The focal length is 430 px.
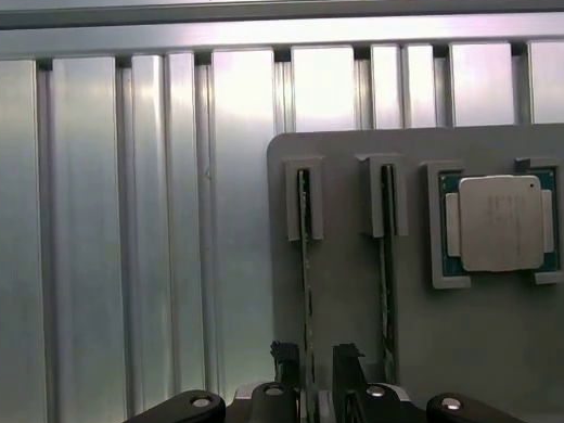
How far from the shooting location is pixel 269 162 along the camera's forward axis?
0.206 metres

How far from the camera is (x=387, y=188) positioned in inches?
6.96

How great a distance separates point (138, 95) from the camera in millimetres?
215

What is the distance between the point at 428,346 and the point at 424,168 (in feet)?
0.278

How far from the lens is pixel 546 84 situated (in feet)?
0.680

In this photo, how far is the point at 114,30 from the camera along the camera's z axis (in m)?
0.213

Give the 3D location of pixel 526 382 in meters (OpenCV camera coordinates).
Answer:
(0.118, 0.083, 0.203)

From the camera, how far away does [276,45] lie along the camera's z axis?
0.212m

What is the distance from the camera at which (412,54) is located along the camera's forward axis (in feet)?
0.688

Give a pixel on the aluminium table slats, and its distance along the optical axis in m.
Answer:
(242, 204), 0.211 m

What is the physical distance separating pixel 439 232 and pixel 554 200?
0.056m

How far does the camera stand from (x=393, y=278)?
186mm

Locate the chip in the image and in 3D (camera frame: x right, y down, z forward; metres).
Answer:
[498, 221], at (0.097, 0.005, 0.188)

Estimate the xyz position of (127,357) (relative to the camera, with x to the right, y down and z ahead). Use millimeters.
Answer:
(-77, 73, 217)

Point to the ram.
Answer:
(305, 258)

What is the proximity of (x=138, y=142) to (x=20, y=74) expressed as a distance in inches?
2.70

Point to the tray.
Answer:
(491, 355)

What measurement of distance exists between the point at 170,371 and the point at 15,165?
0.129 m
